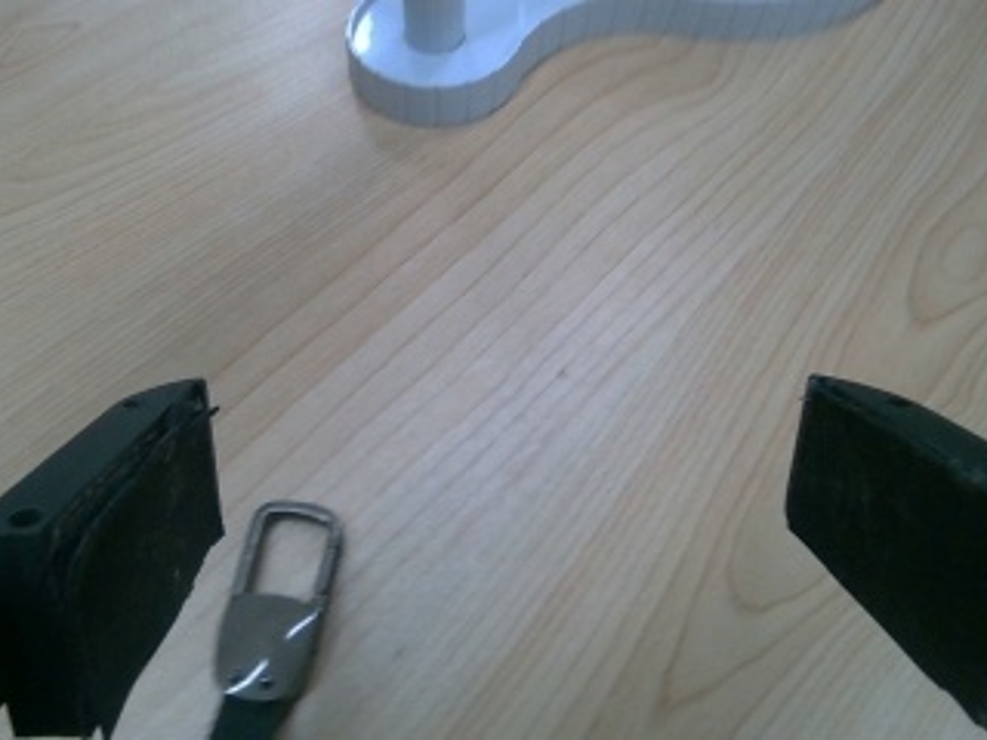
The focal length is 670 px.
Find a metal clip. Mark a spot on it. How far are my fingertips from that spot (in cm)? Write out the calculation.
Where the fingertips would meet: pixel (486, 414), depth ≈ 11.4 cm
Metal clip: pixel (272, 624), depth ≈ 14.4 cm
Ahead = object depth - fingertip depth = 14.4 - 11.4 = 3.0 cm
Right of the fingertips ≈ -4.3 cm
Down from the fingertips ≈ 4.7 cm
Total distance = √(ahead² + right² + down²) = √(3.0² + (-4.3)² + 4.7²) = 7.0 cm
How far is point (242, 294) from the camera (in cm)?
18.9
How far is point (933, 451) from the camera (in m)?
0.07
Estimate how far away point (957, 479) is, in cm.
6.9
